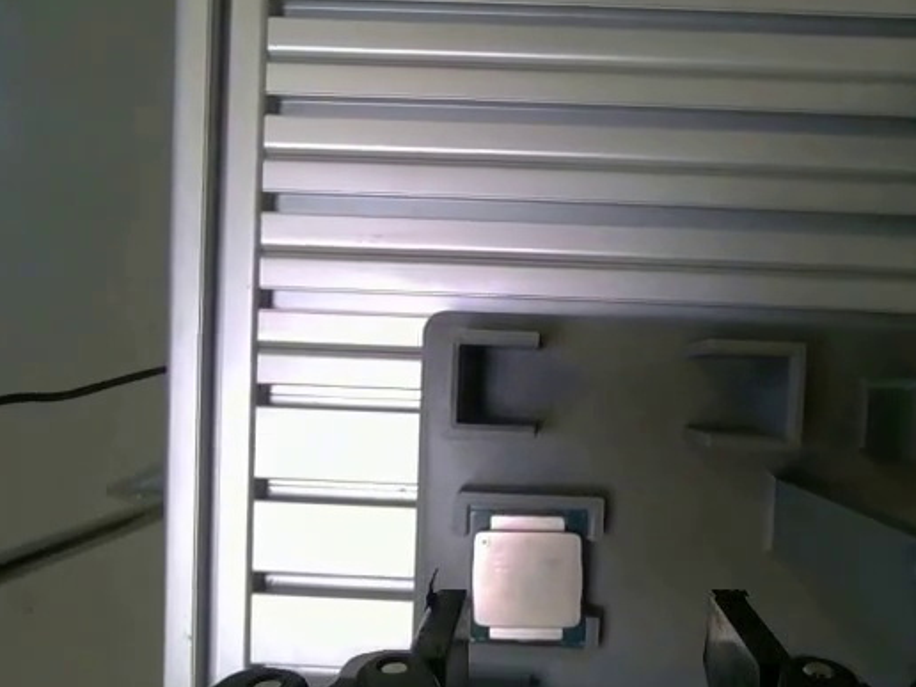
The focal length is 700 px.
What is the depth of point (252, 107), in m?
0.29
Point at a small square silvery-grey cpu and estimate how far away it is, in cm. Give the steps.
Position in the image: (526, 572)
Edges: (473, 584), (581, 584)
Apparent size = 581 - 473 = 108 px
Real size ≈ 4.2 cm
Depth = focal length * real size / apparent size = 700 * 4.2 / 108 = 27.2 cm
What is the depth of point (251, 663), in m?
0.29
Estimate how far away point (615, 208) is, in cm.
28.7
